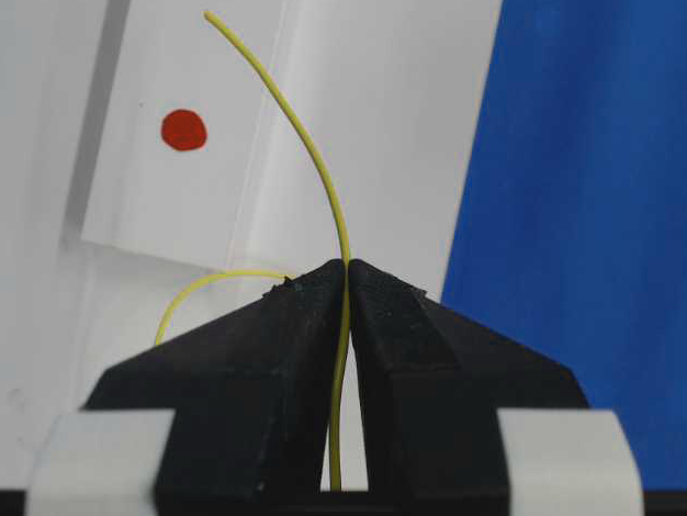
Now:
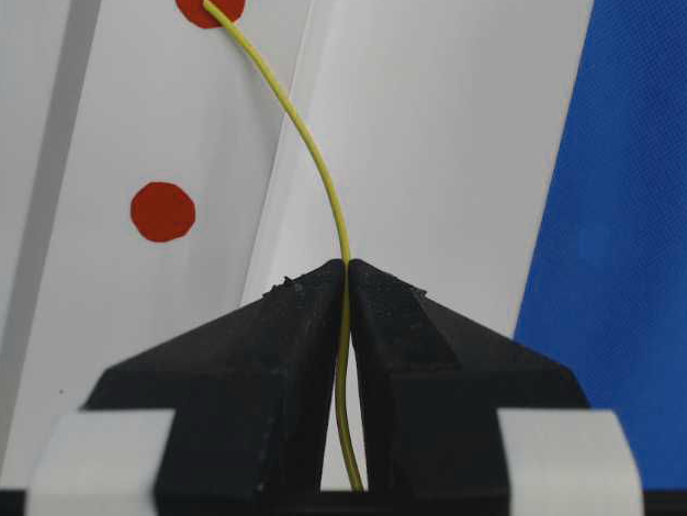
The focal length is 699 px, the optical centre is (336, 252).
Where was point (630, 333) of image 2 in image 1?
[567, 103]
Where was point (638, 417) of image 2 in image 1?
[575, 169]
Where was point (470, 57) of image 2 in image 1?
out of view
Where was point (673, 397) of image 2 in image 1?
[602, 154]
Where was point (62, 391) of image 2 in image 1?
[141, 110]
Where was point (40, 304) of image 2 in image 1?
[126, 42]
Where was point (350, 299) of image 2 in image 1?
on the gripper
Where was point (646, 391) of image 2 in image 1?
[581, 149]
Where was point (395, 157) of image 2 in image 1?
out of view
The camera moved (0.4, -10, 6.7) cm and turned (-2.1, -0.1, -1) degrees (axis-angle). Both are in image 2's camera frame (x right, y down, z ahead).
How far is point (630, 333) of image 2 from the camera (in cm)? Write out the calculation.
Same point in image 1: (567, 103)
Lens distortion: small
Without the rotation = (567, 103) rotated by (2.1, 0.1, 1) degrees = (573, 80)
Parallax in y = 80 - 333 = -253 px
Pixels from centre = 80 - 252 = -172 px
Depth = (focal length * move down - pixels from centre * move ahead) / parallax = (699 * (-10) - (-172) * 6.7) / (-253) = (-6990 - (-1152.4)) / (-253) = -5837.6 / (-253) = 23.1 cm
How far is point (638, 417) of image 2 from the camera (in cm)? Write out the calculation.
Same point in image 1: (575, 169)
Lens distortion: small
Without the rotation = (575, 169) rotated by (2.1, 0.1, 1) degrees = (579, 147)
Parallax in y = 147 - 417 = -270 px
Pixels from centre = 147 - 252 = -105 px
Depth = (focal length * move down - pixels from centre * move ahead) / parallax = (699 * (-10) - (-105) * 6.7) / (-270) = (-6990 - (-703.5)) / (-270) = -6286.5 / (-270) = 23.3 cm
